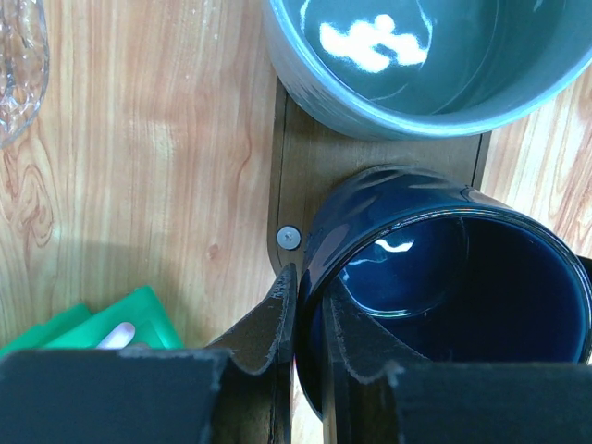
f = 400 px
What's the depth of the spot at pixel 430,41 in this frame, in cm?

17.9

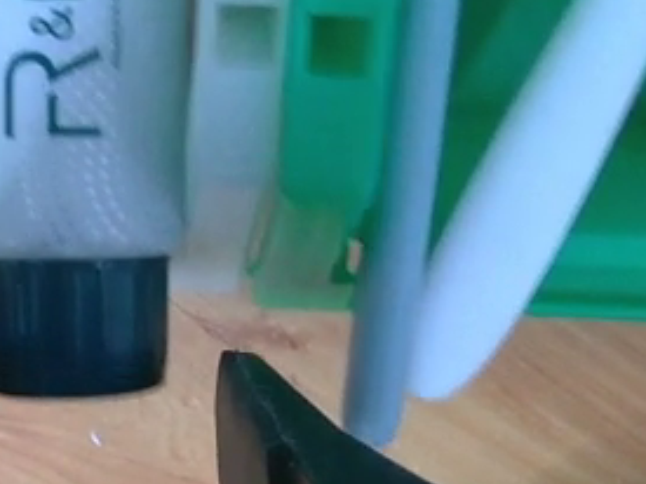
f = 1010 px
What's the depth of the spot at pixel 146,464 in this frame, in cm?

22.7

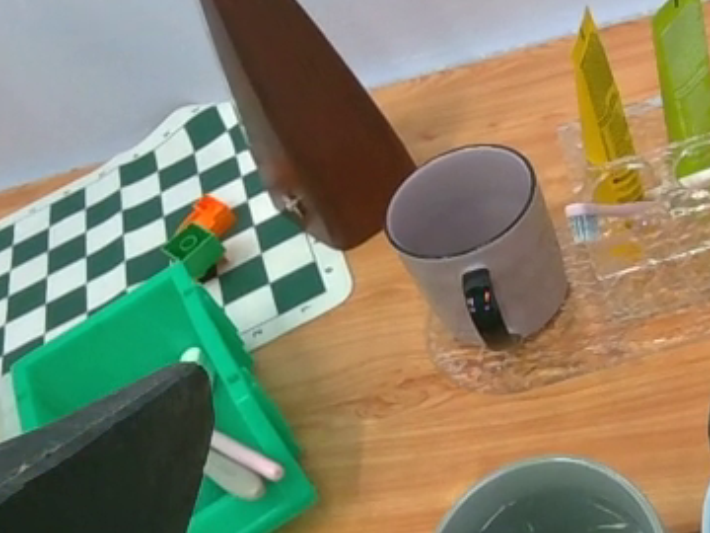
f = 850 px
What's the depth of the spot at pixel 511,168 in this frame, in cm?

47.2

